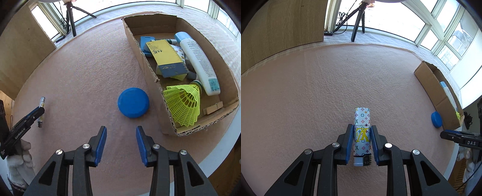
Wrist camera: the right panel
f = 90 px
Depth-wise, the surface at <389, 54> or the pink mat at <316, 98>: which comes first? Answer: Of the surface at <389, 54> and the pink mat at <316, 98>, the shallower in depth is the pink mat at <316, 98>.
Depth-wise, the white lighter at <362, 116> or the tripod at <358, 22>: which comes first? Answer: Of the white lighter at <362, 116> and the tripod at <358, 22>, the shallower in depth is the white lighter.
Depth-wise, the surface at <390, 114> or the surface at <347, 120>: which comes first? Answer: Of the surface at <390, 114> and the surface at <347, 120>, the shallower in depth is the surface at <347, 120>.
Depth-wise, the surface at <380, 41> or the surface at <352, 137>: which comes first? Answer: Of the surface at <380, 41> and the surface at <352, 137>, the shallower in depth is the surface at <352, 137>.
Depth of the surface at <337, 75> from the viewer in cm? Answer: As far as I can tell, the surface at <337, 75> is 18.6 centimeters from the camera.
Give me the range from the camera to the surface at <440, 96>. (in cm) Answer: The camera sees the surface at <440, 96> at a depth of 20.7 centimeters.
